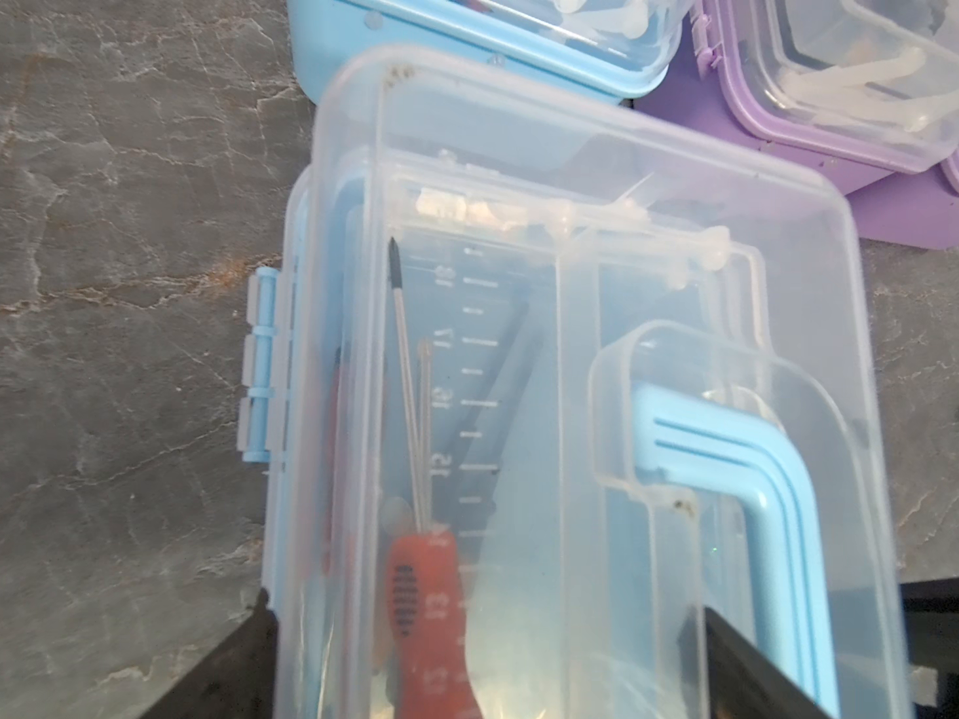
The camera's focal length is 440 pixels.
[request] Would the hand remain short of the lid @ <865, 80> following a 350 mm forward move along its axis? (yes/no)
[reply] No
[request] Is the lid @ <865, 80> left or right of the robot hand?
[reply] right
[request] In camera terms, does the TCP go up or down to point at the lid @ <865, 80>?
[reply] up
